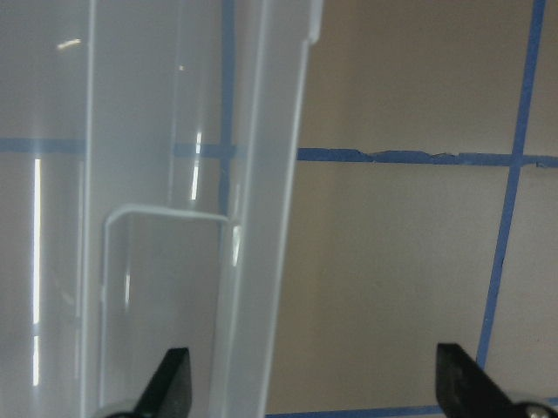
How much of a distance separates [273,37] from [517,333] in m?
0.34

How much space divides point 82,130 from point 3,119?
5.2 centimetres

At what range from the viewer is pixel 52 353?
12.69 inches

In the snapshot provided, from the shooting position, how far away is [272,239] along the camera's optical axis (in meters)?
0.33

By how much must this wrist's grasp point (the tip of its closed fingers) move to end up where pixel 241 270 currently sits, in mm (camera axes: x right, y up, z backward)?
(-46, 8, -168)

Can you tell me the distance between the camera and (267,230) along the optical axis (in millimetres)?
323

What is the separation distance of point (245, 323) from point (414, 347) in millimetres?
156

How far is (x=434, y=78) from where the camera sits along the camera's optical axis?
311 millimetres

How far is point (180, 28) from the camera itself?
281 millimetres

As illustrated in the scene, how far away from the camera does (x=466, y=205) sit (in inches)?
13.35

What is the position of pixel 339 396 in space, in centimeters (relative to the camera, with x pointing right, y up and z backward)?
(5.0, -17.4, -36.7)

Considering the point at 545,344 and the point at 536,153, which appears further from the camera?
the point at 545,344

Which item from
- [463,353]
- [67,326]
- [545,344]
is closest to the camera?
[463,353]

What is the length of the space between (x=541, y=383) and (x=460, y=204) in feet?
0.69

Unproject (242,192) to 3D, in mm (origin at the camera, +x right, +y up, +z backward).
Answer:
(-32, 10, -313)

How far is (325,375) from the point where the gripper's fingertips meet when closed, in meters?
0.22

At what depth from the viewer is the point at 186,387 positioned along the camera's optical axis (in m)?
0.14

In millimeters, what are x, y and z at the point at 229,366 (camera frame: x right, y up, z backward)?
(-47, -138, -346)

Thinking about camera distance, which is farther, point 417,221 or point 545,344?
point 545,344

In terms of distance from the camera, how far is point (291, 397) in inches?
14.22

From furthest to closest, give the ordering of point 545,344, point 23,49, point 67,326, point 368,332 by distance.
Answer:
point 545,344
point 368,332
point 67,326
point 23,49

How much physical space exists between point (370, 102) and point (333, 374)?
237 mm

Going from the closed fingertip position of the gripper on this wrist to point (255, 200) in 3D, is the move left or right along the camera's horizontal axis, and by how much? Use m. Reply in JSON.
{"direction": "left", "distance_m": 0.033}

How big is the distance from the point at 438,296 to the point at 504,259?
0.219 ft

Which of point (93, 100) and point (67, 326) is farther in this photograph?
point (67, 326)

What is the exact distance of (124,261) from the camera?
31.3 centimetres

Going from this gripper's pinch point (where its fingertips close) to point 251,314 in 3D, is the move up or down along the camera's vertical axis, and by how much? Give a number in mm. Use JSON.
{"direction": "down", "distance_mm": 31}
